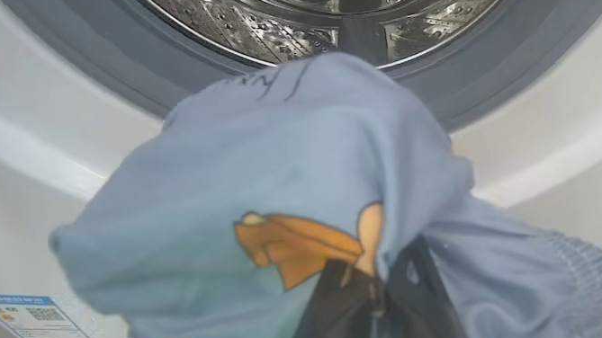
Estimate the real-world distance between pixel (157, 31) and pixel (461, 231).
approximately 26.0 cm
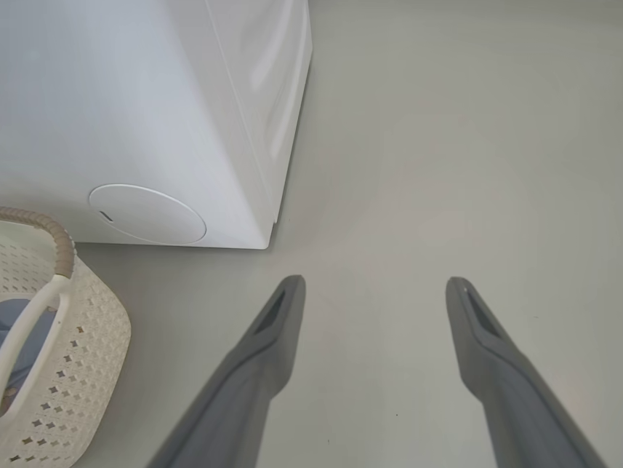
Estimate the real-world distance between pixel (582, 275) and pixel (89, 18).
approximately 51.5 cm
